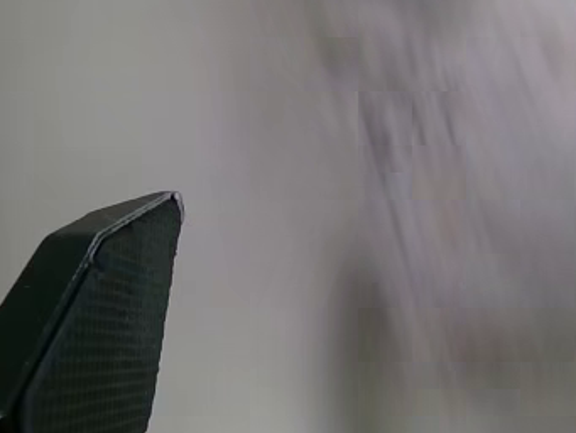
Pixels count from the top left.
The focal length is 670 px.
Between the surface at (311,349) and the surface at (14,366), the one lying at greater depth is the surface at (311,349).
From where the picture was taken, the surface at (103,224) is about 8.2 centimetres away.
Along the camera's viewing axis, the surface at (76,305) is 6.9 centimetres out.
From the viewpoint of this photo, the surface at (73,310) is 6.8 centimetres away.
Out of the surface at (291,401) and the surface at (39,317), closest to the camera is the surface at (39,317).
